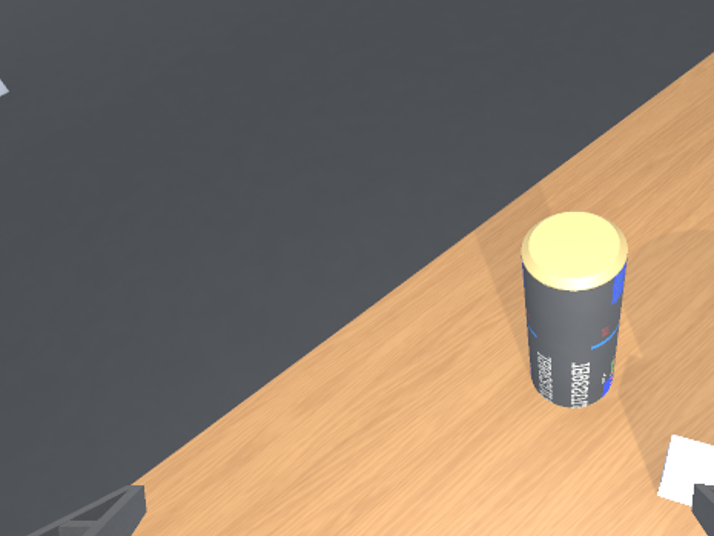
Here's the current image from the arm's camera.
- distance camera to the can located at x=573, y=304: 0.3 m.
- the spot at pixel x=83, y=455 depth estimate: 1.3 m.
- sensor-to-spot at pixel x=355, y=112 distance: 1.7 m.
